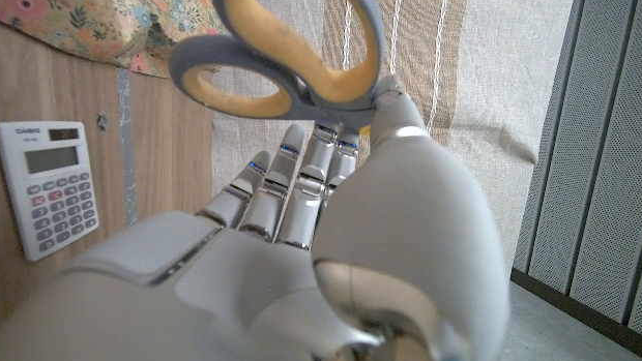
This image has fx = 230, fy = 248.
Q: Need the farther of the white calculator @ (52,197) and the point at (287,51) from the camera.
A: the white calculator @ (52,197)
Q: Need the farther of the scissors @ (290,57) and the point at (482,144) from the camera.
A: the point at (482,144)
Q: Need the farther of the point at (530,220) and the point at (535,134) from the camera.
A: the point at (530,220)
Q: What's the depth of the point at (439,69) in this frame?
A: 0.543 metres
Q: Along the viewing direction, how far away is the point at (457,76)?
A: 0.549 metres
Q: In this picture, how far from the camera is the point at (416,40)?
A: 0.531 metres
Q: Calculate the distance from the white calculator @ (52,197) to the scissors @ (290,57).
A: 0.210 metres
